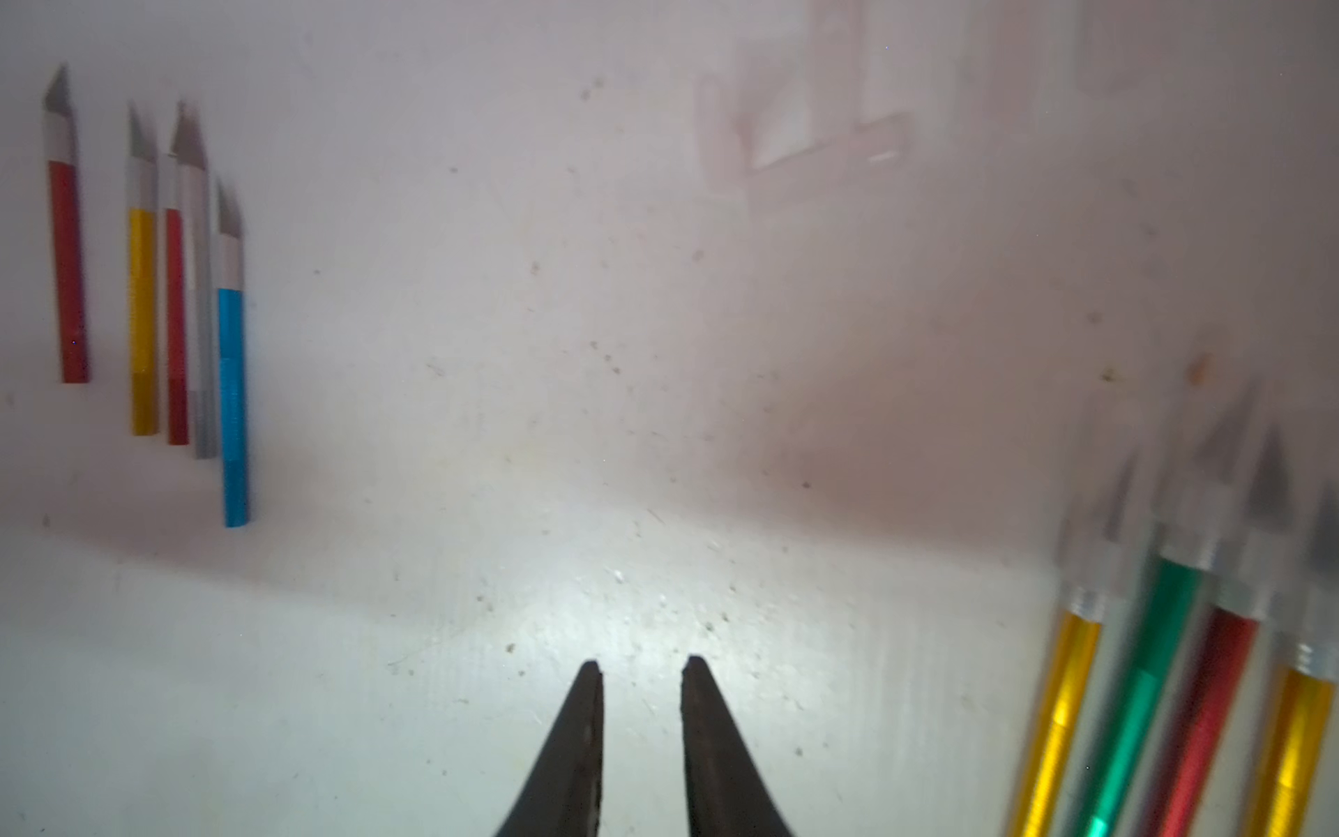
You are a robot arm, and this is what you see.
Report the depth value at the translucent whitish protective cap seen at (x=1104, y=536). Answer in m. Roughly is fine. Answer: Approx. 0.13 m
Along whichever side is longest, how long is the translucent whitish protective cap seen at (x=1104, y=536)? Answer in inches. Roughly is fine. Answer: Approx. 2 in
